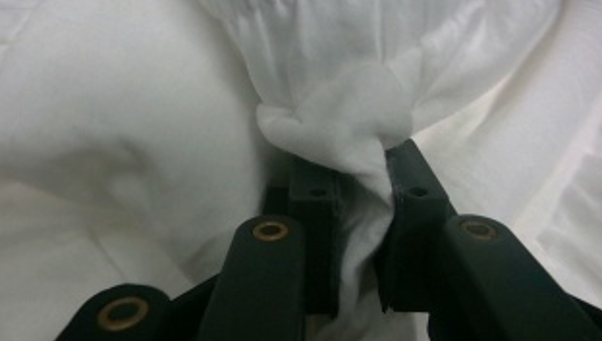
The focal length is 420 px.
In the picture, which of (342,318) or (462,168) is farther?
(462,168)

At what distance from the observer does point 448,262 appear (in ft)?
0.218

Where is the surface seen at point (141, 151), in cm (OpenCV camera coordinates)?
(-3.7, -0.5, 9.8)

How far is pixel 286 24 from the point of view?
0.090m

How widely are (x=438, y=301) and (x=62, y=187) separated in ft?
0.294

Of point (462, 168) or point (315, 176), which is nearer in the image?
point (315, 176)

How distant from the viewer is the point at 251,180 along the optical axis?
0.100 meters

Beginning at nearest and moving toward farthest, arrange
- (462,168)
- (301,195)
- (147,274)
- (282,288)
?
1. (282,288)
2. (301,195)
3. (147,274)
4. (462,168)

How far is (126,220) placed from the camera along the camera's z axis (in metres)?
0.109

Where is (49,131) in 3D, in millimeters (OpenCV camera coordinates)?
(-58, -9, 97)

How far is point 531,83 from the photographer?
0.143 meters

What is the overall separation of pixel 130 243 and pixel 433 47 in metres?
0.096

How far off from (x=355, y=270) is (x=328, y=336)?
0.052ft

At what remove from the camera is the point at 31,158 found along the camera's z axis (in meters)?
0.099

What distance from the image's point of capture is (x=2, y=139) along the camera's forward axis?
0.098m

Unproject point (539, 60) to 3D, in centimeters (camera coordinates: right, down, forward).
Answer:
(8.6, -4.0, 14.7)

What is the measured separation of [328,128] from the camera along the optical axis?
0.090 m

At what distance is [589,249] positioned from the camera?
0.135 meters

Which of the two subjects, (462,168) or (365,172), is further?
(462,168)

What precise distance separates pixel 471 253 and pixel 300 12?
0.195 ft

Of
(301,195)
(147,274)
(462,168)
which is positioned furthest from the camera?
(462,168)

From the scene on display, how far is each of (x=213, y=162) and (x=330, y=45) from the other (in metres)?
0.039
